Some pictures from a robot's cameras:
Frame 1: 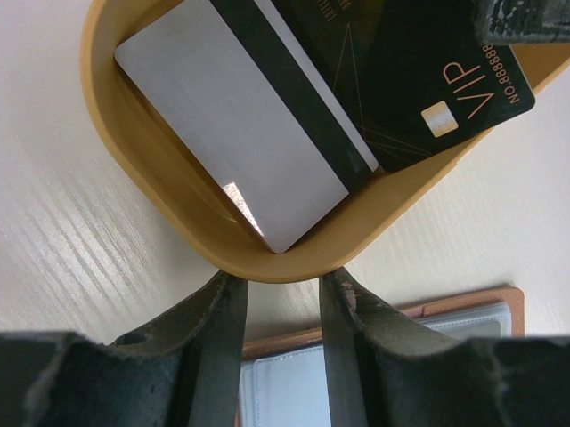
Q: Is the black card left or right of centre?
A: Right
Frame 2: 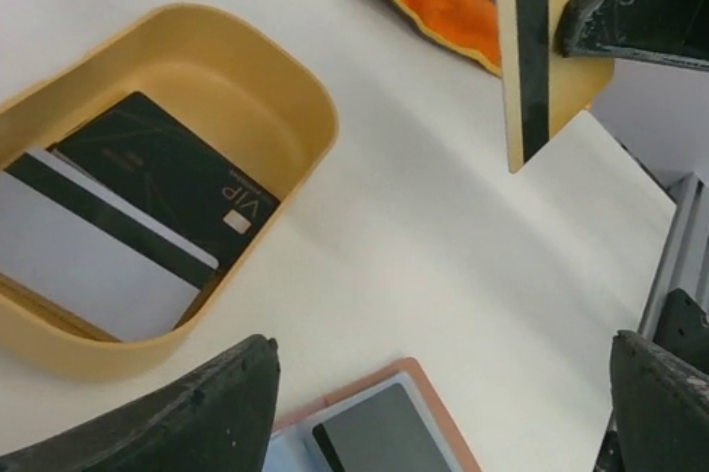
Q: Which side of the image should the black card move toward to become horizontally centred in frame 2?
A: Right
